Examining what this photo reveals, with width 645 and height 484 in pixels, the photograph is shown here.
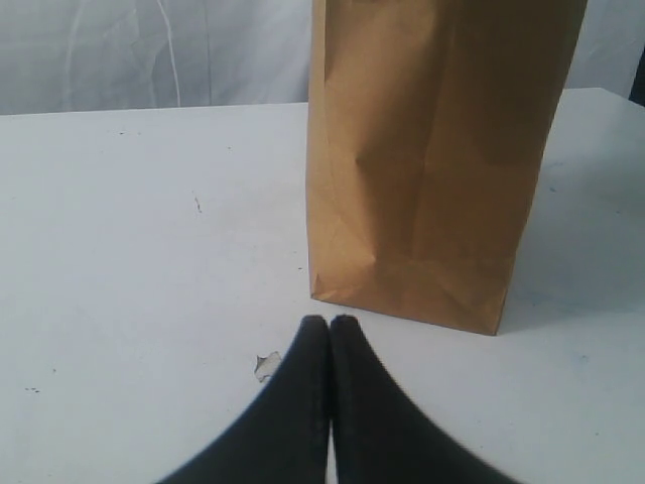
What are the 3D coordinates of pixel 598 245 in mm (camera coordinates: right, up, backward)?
(267, -25, -482)

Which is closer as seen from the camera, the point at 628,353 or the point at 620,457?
the point at 620,457

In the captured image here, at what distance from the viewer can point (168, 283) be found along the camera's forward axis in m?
0.382

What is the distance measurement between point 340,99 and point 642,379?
10.83 inches

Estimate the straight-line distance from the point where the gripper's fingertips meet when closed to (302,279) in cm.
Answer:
28.1

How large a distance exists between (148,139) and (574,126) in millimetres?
643

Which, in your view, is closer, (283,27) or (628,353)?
(628,353)

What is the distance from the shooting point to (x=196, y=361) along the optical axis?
318 mm

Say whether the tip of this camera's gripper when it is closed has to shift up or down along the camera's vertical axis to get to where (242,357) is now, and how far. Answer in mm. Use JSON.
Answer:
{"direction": "down", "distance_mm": 58}

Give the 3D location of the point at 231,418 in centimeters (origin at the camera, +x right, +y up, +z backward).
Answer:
(-5.1, -11.3, -28.4)

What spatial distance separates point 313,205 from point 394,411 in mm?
279

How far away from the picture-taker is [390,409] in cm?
7.7

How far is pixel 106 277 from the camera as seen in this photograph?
382 mm

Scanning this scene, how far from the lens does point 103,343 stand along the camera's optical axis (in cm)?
32.5

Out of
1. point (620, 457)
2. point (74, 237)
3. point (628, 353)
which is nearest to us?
point (620, 457)

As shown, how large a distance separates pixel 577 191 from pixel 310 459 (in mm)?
606

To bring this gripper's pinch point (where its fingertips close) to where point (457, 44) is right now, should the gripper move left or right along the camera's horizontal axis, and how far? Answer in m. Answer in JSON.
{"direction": "right", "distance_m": 0.066}

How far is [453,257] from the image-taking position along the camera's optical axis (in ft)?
1.069

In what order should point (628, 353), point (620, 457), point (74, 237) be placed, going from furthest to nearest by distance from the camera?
1. point (74, 237)
2. point (628, 353)
3. point (620, 457)

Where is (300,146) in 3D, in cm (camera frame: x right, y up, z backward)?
(-2.6, 9.4, -64.2)

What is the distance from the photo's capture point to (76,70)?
68.8 cm

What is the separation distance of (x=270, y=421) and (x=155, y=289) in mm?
323

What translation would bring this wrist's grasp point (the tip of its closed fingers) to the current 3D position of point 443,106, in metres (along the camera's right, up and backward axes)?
(0.065, 0.093, -0.148)

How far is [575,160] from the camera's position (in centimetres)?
66.9

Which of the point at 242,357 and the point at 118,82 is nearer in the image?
the point at 242,357

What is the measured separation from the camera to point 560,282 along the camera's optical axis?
425 millimetres

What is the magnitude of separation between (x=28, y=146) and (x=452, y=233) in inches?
19.72
